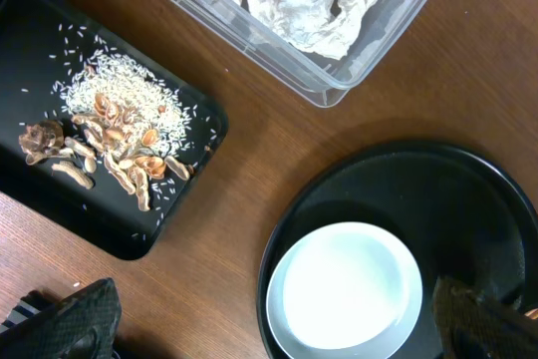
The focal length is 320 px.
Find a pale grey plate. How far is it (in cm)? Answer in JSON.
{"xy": [344, 292], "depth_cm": 39.2}
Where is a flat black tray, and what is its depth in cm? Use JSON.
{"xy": [19, 60], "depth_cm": 32.8}
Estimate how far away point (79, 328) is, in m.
0.077
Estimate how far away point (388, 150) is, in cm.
37.4
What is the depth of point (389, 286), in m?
0.396
